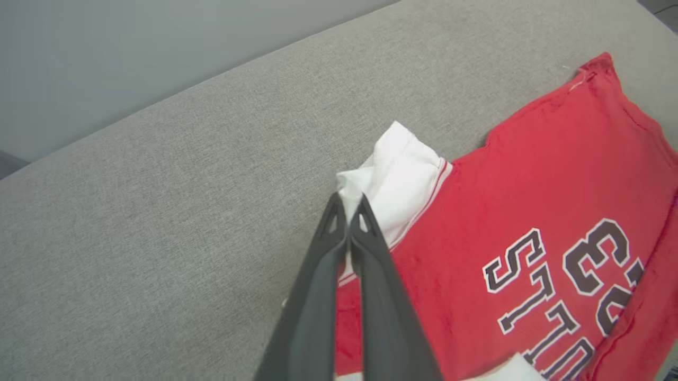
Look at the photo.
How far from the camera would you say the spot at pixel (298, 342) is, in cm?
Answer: Estimated at 5.4 cm.
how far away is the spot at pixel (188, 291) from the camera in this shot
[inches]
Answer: Around 7.5 in.
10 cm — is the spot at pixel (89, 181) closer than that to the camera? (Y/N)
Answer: N
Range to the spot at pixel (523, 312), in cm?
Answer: I'd estimate 20.2 cm.
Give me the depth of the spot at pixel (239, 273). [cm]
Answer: Maybe 19.6 cm.
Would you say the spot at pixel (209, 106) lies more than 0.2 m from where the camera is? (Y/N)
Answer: Y
